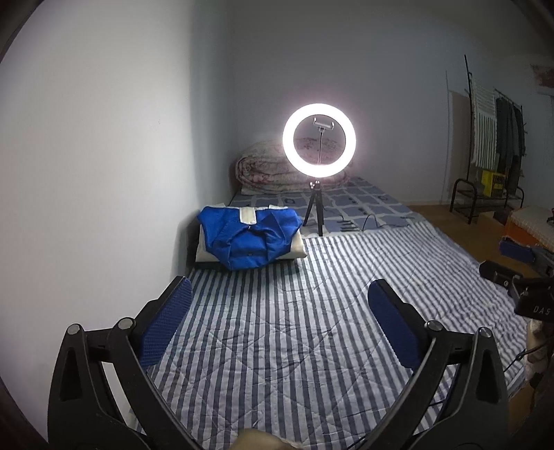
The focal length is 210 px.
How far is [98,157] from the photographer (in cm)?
25.3

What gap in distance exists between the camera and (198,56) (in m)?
0.670

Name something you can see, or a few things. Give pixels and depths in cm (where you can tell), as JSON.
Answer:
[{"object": "low bed", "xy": [294, 345], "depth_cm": 36.7}, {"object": "rack", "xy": [498, 138]}, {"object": "rolled duvet", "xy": [263, 166], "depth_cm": 123.4}]

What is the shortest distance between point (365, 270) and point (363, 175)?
1.452m

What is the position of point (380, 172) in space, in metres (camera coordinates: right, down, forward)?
(0.965, -0.446, 1.822)

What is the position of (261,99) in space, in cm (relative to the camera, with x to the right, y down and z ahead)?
(-12.3, -95.0, 149.7)

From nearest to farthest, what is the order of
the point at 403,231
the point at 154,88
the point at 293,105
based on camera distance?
the point at 154,88
the point at 403,231
the point at 293,105

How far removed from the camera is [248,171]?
4.042 ft

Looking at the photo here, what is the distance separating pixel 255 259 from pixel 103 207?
38.9cm

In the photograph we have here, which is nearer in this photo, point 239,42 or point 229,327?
point 229,327

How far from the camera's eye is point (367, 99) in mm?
1548

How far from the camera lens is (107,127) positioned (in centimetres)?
26.4

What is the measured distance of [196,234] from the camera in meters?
0.718

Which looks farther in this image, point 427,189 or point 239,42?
point 427,189

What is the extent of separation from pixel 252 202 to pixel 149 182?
0.778 meters

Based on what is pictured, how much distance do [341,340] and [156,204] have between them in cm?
51.8

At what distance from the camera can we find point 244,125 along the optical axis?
156.6 cm

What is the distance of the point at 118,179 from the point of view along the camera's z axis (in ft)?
1.035
